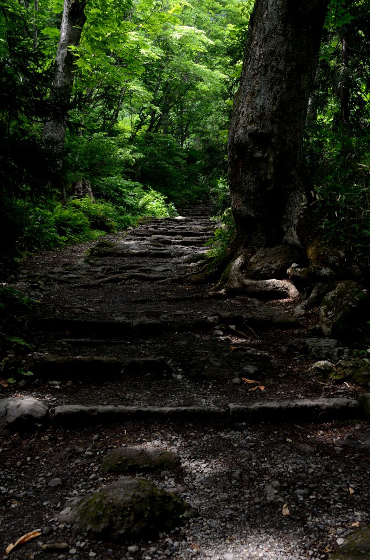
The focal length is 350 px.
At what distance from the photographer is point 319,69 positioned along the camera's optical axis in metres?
7.91

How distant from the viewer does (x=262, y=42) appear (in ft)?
17.4

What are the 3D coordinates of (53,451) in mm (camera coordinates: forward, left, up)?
(2439, 920, -1197)

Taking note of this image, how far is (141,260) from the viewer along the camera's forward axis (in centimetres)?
943

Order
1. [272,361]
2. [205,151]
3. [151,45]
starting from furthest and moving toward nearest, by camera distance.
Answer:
[151,45] > [205,151] > [272,361]

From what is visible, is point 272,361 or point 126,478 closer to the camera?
point 126,478

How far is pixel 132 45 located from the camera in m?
12.2

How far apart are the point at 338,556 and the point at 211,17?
32853 mm

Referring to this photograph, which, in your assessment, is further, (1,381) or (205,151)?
(205,151)

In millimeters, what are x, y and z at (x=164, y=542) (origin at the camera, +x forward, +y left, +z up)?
(1710, 102, -1288)

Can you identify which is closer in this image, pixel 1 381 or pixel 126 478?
pixel 126 478

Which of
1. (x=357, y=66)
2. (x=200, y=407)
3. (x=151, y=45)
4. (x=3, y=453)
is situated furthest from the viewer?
(x=151, y=45)

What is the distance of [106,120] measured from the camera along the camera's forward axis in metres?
18.0

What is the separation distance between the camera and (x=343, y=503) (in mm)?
1954

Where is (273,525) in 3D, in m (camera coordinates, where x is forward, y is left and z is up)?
(1.82, -0.47, -1.28)

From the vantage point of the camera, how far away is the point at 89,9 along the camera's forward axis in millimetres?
10492

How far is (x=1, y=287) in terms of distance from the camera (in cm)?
412

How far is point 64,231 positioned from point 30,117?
22.7 feet

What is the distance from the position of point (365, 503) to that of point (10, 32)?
4.96m

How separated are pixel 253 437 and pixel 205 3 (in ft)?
96.5

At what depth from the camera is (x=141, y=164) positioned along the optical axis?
19438mm

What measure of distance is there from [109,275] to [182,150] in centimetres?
1808

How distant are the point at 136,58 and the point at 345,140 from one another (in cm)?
1061
